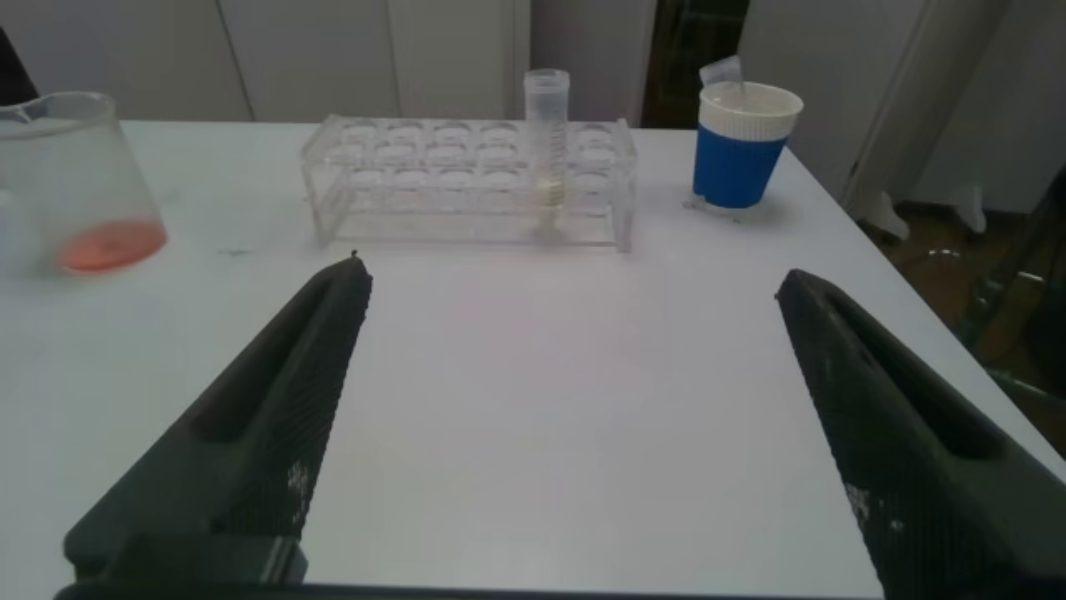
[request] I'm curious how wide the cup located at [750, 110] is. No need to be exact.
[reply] 63 millimeters.
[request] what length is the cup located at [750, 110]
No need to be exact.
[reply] 98 millimeters.
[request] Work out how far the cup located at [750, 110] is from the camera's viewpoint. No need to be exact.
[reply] 432 millimeters.
